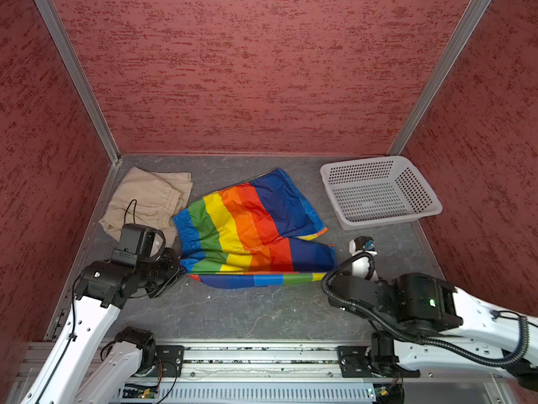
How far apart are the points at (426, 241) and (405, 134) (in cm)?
42.2
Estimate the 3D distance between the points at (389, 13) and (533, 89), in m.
0.40
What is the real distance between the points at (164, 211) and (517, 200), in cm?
99.7
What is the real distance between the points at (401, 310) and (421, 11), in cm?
83.3
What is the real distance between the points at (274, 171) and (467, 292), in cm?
77.5
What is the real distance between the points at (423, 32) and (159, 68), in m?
0.83
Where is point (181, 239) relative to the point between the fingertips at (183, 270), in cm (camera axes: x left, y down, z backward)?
5.1, -3.8, -21.1
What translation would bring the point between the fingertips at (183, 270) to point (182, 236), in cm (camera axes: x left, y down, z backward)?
4.7, -4.5, -21.6
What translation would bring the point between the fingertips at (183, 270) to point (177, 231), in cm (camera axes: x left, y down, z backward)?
6.6, -5.9, -23.3
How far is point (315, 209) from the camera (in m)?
1.06
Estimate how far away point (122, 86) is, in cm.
102.7
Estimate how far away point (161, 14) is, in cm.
83.4
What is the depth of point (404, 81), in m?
1.01
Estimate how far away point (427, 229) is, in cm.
105.1
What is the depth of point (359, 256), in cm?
55.8
